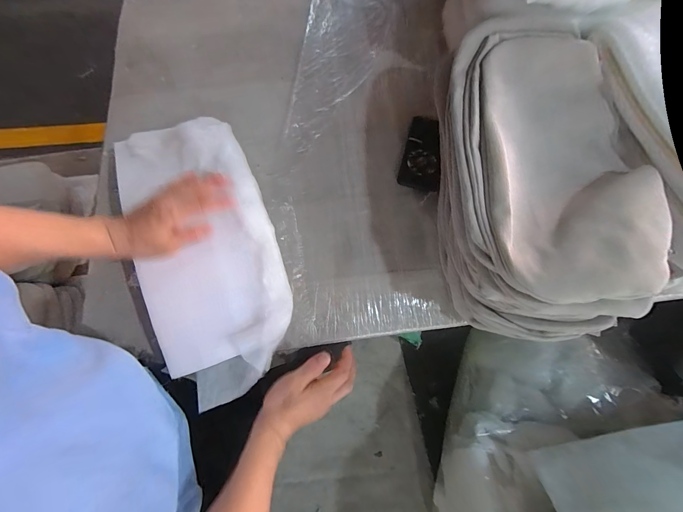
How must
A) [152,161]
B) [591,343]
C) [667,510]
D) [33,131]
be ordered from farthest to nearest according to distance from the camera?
[33,131] > [591,343] > [667,510] > [152,161]

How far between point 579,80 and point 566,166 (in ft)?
0.51

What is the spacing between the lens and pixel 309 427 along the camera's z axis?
1.16 metres

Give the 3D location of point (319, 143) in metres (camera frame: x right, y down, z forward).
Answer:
(-0.047, -0.231, 0.636)

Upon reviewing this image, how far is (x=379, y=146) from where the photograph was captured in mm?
635

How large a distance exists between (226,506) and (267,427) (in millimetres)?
88

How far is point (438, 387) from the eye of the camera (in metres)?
1.18

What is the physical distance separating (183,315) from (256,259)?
0.14 meters

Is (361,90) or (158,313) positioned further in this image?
(361,90)

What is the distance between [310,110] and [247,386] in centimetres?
54.7

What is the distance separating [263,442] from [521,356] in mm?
816

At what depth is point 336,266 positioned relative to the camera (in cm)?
56.8

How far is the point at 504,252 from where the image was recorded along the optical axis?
41.7cm

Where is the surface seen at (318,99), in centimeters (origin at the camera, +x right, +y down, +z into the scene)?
(-5.0, -33.6, 66.4)

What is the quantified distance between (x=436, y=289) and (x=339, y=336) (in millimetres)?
192

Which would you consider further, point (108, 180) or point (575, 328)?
point (108, 180)

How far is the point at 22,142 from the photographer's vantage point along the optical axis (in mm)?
1475

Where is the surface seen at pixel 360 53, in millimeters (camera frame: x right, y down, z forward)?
(42, -461, 705)

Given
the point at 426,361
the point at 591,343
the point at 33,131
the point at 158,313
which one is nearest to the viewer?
the point at 158,313

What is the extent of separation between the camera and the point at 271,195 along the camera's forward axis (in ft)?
1.98

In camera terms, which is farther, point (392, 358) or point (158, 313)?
point (392, 358)

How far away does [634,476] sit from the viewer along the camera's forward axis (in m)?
0.67

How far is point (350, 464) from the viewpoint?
1141 mm
